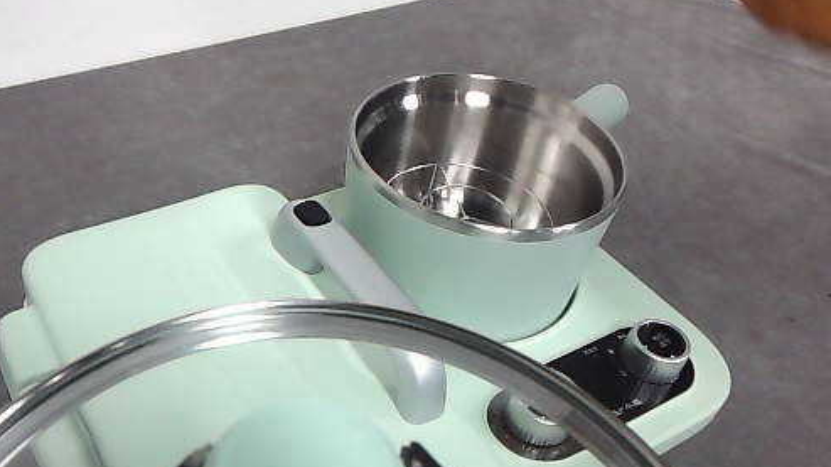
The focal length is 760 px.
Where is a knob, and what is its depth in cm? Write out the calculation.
Pixel: (653, 348)
Endpoints: (621, 352), (688, 352)
Apparent size = 688 - 621 = 67 px
Real size ~ 3.6 cm
Distance = focal length * real size / apparent size = 760 * 3.6 / 67 = 40.8 cm
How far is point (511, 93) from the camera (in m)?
0.489
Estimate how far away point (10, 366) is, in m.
0.387
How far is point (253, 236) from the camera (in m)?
0.448
